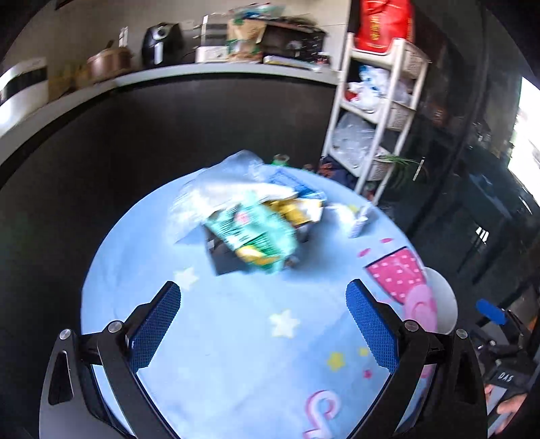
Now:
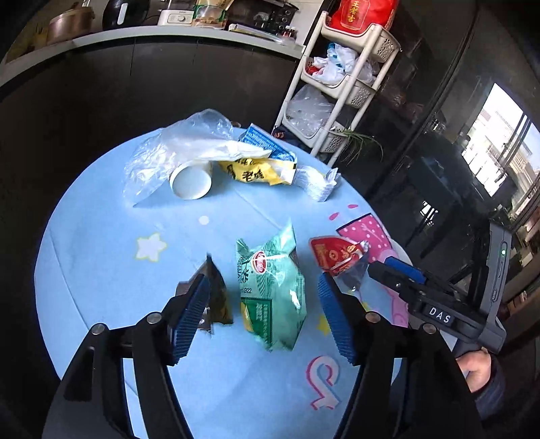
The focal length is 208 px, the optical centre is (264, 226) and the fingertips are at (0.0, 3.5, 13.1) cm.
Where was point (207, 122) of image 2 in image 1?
[239, 165]
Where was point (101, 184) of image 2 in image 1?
[148, 222]
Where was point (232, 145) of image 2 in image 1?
[260, 187]
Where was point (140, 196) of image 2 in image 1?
[180, 235]
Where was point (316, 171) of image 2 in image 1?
[345, 208]
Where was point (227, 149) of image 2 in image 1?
[255, 192]
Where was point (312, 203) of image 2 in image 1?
[343, 240]
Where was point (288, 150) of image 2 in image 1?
[317, 189]
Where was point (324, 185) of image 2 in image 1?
[354, 222]
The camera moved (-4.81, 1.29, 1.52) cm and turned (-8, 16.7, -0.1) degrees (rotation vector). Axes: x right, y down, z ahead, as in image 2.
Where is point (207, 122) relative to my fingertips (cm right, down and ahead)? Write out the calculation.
Match in image 1: (239, 165)
Lens distortion: too large to triangulate
Depth ≈ 27.1 cm
Right of the camera ≈ -8.5 cm
Down from the camera ≈ -15.4 cm
From the fingertips = (right, down, depth) - fingertips = (-8.5, -15.4, 27.1) - (0.0, 3.5, 13.1) = (-8.5, -18.9, 14.0) cm
Is that point where the fingertips would close? no
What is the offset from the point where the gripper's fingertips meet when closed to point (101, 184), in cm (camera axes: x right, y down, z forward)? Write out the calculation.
Match in image 1: (148, 222)
Lens distortion: too large to triangulate
Depth ≈ 22.5 cm
Right of the camera ≈ -23.3 cm
Down from the camera ≈ -6.0 cm
From the fingertips = (right, down, depth) - fingertips = (-23.3, -6.0, 22.5) - (0.0, 3.5, 13.1) = (-23.3, -9.5, 9.4) cm
Is that point where the fingertips would close? no
